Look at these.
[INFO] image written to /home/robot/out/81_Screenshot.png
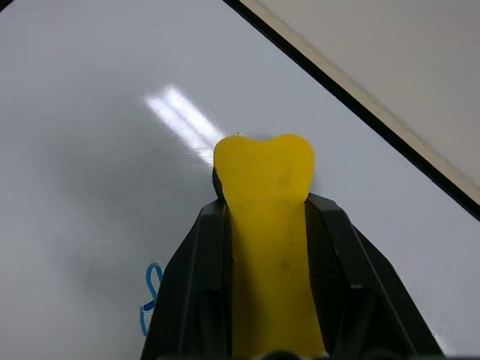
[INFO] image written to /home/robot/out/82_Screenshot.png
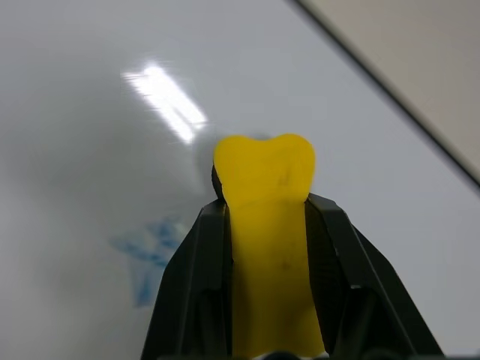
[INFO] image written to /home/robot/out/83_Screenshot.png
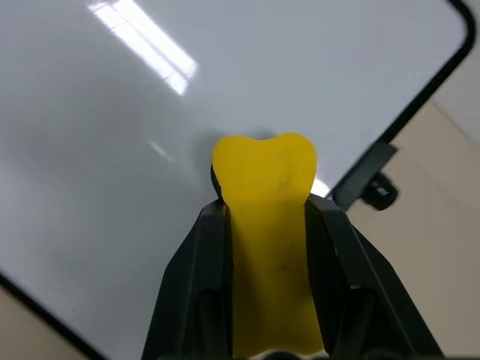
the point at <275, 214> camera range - 9.2 centimeters
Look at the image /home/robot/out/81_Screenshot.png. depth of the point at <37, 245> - 12.6 centimeters
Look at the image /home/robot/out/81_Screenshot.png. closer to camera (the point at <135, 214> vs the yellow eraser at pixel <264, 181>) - The yellow eraser at pixel <264, 181>
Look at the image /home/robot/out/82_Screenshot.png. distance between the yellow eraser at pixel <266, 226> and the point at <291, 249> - 1.0 centimeters
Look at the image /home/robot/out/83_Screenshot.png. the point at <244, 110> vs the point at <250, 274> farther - The point at <244, 110>
